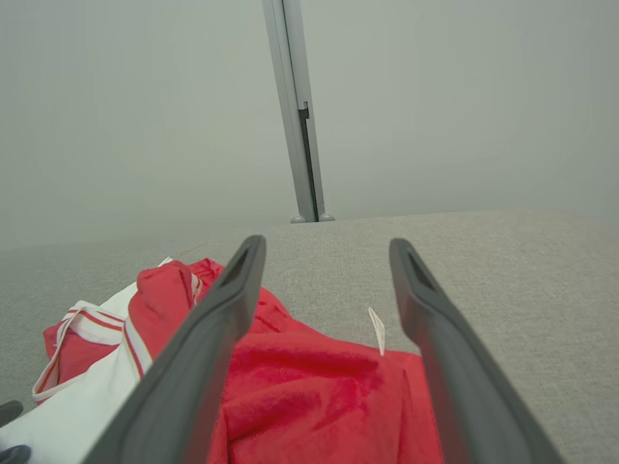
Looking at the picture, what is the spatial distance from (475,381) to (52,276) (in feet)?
1.658

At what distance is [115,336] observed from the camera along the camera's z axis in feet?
0.814

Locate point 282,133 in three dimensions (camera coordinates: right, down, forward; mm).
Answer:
(-55, -208, 663)

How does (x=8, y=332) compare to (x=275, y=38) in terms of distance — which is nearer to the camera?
(x=8, y=332)

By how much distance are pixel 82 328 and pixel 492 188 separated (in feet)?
2.320

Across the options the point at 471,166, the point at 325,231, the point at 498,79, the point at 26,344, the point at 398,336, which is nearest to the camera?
the point at 398,336

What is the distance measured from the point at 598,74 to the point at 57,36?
104.0 centimetres

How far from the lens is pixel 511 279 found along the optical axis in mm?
279

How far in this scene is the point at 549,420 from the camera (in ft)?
0.560

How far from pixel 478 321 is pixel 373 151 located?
1.556ft

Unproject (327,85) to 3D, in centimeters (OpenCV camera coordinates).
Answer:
(3.5, -28.4, 60.6)

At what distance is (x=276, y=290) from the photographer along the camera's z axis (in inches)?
12.28

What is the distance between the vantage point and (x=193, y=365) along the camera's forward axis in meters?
0.065

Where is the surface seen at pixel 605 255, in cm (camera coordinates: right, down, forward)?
(29.8, 2.4, 29.1)

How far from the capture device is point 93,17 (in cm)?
61.4

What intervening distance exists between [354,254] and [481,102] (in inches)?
17.48

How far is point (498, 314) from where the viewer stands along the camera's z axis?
24.4 cm

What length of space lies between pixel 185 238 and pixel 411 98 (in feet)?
1.557

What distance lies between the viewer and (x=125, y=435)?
5.3 centimetres

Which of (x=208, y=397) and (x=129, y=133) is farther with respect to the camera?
(x=129, y=133)

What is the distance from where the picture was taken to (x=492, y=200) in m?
0.655

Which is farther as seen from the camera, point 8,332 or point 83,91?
point 83,91

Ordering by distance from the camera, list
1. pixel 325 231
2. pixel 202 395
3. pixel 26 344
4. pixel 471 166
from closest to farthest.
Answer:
1. pixel 202 395
2. pixel 26 344
3. pixel 325 231
4. pixel 471 166
